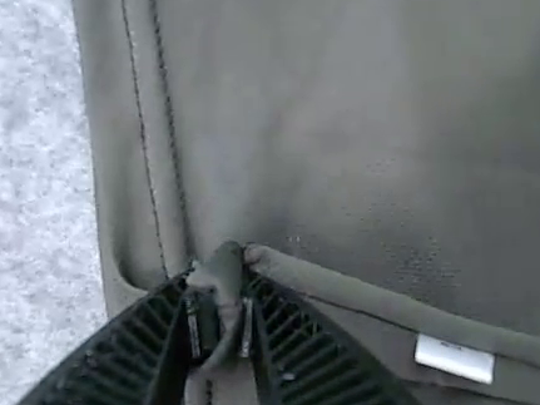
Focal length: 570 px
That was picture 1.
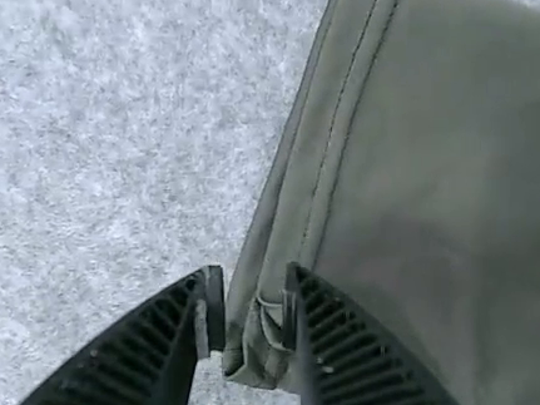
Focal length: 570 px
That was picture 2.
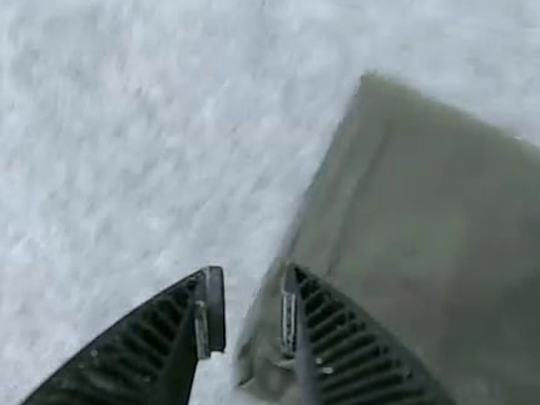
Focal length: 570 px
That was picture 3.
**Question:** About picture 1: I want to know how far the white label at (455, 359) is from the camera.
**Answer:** 13.2cm

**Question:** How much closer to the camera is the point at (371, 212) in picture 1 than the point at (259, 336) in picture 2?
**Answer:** 6.5cm

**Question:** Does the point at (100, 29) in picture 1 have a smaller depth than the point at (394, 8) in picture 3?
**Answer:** yes

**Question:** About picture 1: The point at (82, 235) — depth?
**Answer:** 13.8cm

